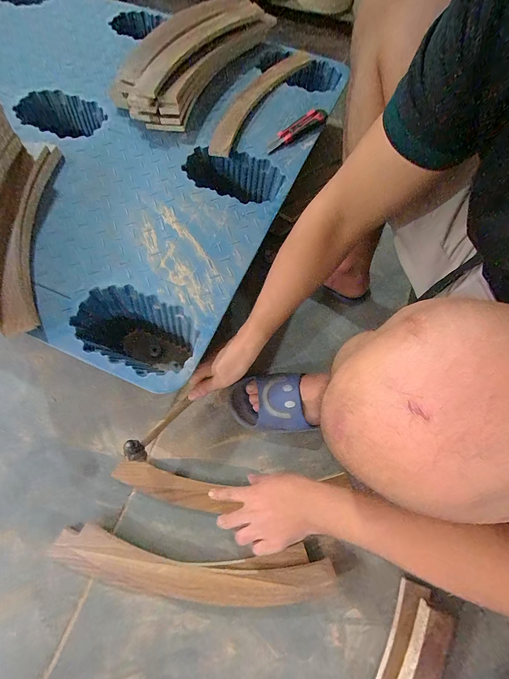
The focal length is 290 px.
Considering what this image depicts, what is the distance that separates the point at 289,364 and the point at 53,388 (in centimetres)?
51.1

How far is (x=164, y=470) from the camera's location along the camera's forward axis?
1.864 feet

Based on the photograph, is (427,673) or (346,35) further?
(346,35)

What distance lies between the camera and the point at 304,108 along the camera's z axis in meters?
0.766

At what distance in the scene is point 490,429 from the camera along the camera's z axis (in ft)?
0.405

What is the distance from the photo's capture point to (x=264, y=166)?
2.253 ft

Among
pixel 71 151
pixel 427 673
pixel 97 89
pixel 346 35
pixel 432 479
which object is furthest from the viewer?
pixel 346 35

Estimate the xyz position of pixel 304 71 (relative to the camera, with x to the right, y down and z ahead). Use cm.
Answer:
(13.7, -72.9, 80.2)

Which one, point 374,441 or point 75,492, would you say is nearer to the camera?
point 374,441

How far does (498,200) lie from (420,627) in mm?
622

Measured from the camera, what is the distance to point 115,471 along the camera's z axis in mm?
561

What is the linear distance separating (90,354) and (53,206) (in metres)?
0.356

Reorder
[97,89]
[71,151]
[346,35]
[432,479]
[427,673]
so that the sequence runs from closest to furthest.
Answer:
[432,479] < [427,673] < [71,151] < [97,89] < [346,35]

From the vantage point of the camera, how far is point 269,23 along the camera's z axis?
2.653ft

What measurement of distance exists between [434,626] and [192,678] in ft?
1.280

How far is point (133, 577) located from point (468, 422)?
60.0 centimetres

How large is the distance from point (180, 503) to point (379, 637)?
39.9cm

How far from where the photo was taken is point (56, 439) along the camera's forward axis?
591 mm

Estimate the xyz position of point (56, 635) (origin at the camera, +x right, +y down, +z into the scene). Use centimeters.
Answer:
(-32.6, 48.6, 48.4)

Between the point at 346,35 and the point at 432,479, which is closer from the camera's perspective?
the point at 432,479

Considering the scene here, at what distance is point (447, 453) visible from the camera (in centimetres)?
13.1

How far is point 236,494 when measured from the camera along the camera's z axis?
1.584 feet

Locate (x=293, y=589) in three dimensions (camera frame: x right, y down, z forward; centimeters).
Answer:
(6.4, 40.9, 48.3)
